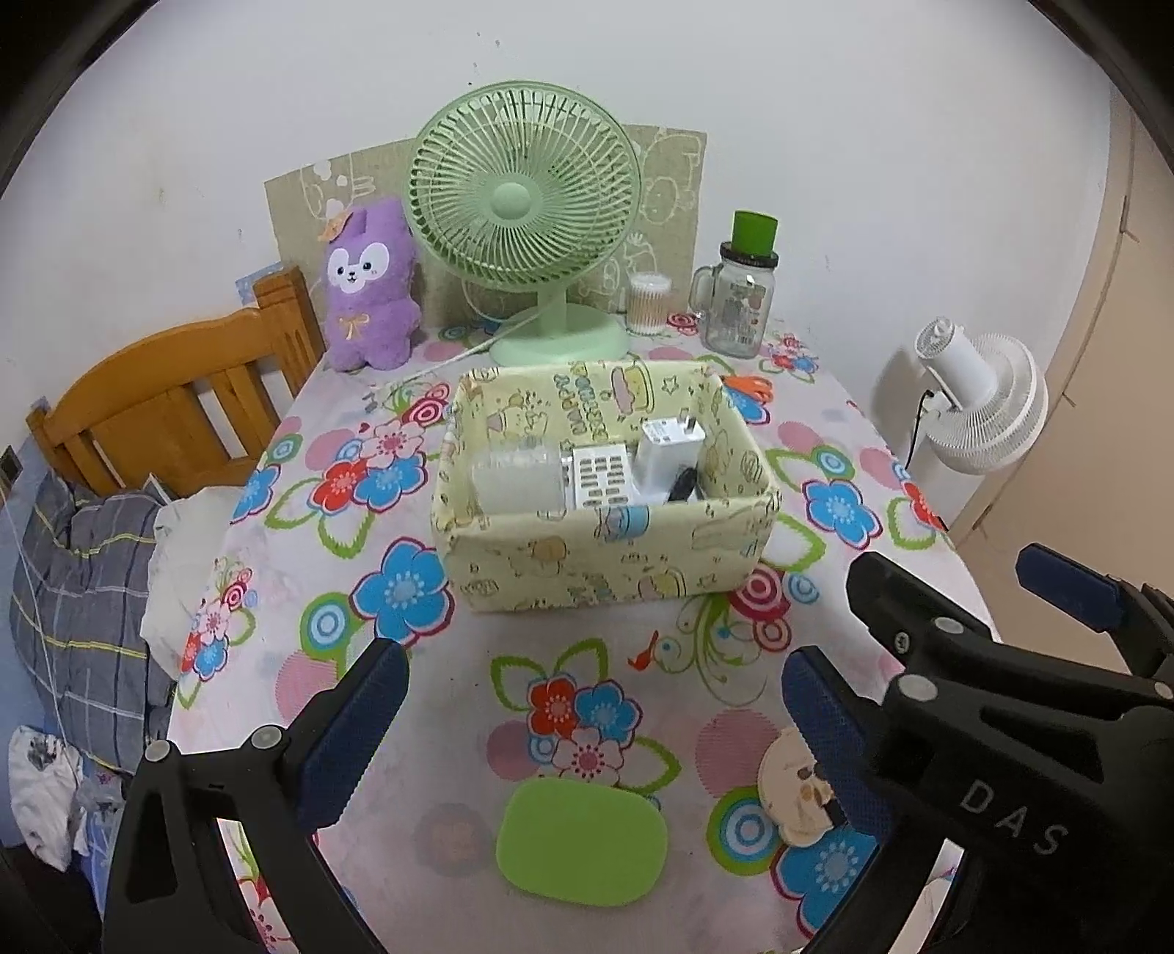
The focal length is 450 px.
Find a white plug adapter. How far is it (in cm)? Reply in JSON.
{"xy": [668, 447], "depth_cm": 32.7}
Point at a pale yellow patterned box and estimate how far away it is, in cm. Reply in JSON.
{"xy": [610, 558], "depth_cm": 25.4}
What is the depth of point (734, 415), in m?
0.29
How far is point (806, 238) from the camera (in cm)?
54.2
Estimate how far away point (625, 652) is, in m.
0.28
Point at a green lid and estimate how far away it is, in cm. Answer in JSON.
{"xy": [755, 232], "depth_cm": 41.6}
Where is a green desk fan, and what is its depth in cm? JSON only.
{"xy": [525, 219], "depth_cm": 32.2}
